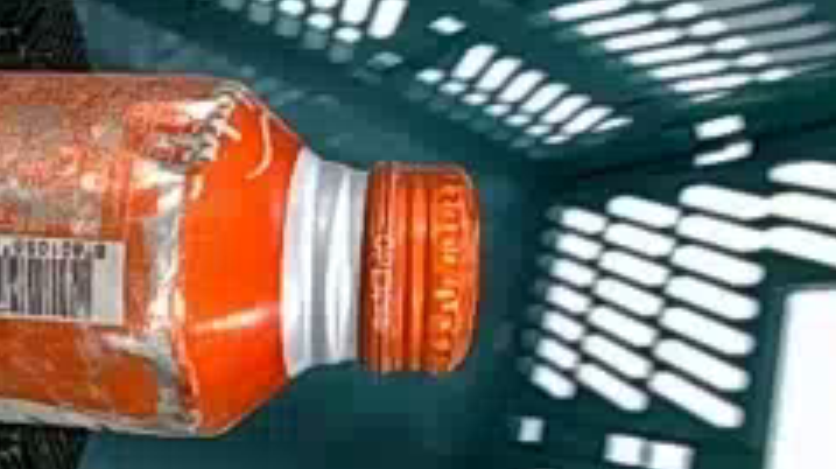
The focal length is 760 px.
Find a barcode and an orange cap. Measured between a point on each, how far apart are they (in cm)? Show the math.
Barcode: at (12, 278), depth ≈ 12.3 cm
Orange cap: at (421, 267), depth ≈ 13.1 cm
Offset in the image plane ≈ 6.7 cm
Depth offset = 13.1 - 12.3 = 0.8 cm
Total distance = sqrt(offset in the image plane^2 + depth offset^2) = sqrt(6.7^2 + 0.8^2) = 6.7 cm
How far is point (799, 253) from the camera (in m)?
0.278
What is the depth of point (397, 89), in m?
0.365
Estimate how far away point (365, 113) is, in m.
0.375
